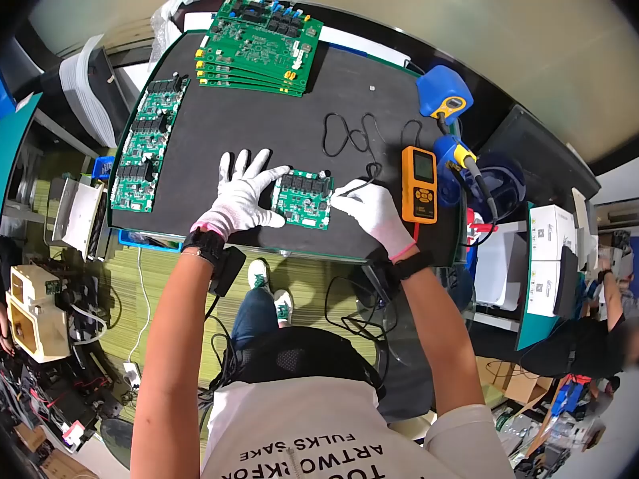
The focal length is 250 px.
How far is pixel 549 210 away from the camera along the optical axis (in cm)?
59.3

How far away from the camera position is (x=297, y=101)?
405 millimetres

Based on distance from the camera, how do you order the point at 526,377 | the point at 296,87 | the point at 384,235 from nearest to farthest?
the point at 384,235
the point at 296,87
the point at 526,377

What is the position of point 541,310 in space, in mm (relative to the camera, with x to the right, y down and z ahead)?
(798, 253, 580)

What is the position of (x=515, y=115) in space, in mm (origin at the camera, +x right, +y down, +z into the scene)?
(730, -470, 607)

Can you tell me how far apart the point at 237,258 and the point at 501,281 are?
3.762ft

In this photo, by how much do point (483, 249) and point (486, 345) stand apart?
1.877 ft

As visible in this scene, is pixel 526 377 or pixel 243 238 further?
pixel 526 377

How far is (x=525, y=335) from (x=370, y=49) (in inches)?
47.09

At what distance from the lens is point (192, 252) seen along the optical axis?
245mm

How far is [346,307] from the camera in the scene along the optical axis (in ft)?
4.125

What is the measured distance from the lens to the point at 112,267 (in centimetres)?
101.7

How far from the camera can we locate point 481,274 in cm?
101.7

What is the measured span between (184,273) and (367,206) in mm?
256

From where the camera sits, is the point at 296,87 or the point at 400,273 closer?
the point at 400,273

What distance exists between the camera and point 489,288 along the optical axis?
0.951m

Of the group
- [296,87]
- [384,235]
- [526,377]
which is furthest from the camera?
[526,377]

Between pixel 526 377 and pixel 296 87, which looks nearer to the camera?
pixel 296 87

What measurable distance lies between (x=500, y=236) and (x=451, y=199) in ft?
2.705

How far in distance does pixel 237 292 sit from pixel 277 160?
3.401 feet

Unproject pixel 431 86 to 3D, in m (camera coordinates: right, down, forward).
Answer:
(0.244, -0.342, 0.424)

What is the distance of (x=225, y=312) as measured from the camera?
114.8cm

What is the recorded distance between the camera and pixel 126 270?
3.395 feet
